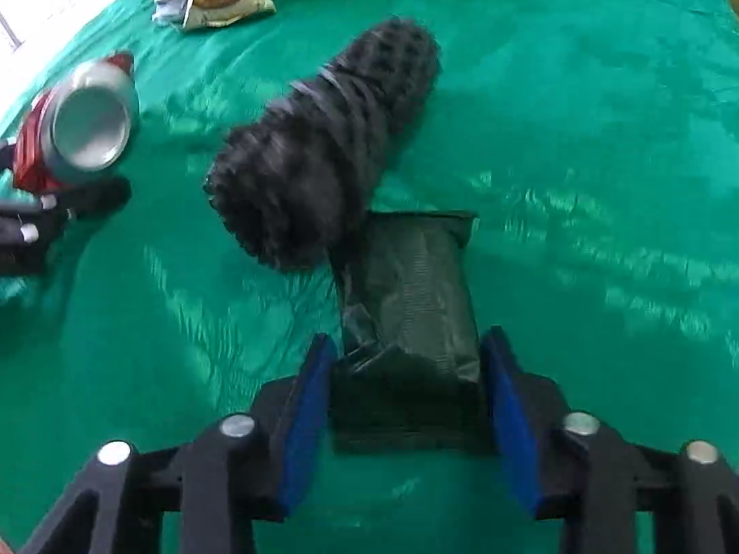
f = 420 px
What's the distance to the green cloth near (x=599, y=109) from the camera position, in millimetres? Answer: Roughly 172 millimetres.
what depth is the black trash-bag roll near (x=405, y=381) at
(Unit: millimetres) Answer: Close to 102 millimetres.
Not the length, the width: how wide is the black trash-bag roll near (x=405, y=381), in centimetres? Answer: About 4 centimetres.
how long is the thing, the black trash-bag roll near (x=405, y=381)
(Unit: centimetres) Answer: It measures roughly 7 centimetres.
